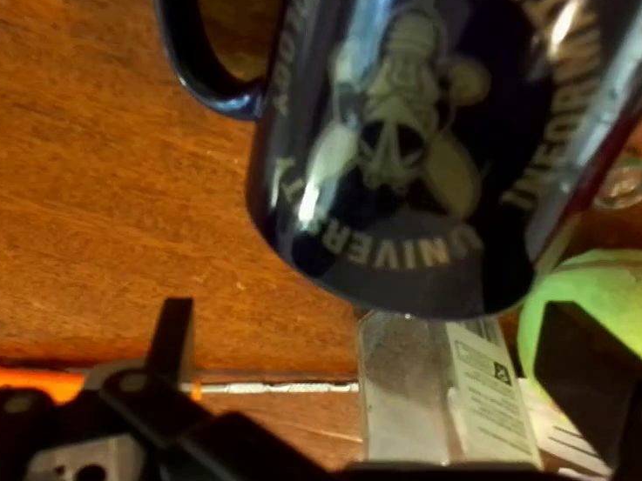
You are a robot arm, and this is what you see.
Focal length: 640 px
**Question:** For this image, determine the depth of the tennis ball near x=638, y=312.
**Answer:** Close to 20.1 centimeters.

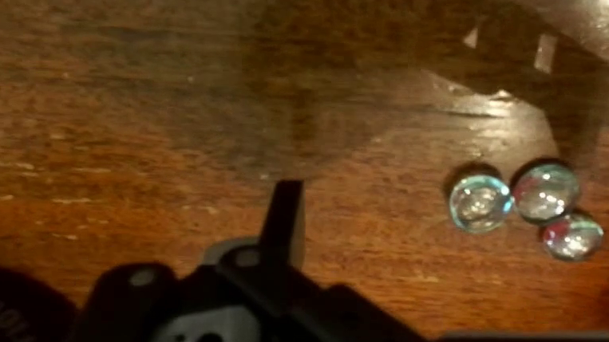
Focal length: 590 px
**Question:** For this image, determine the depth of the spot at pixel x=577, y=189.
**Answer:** Close to 17.4 centimeters.

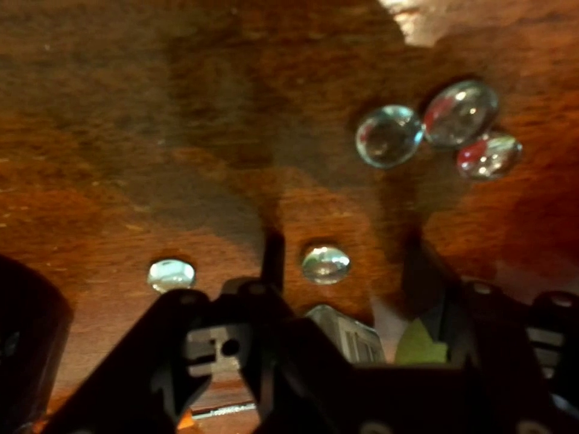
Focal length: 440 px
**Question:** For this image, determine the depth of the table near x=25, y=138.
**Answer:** Close to 12.4 centimeters.

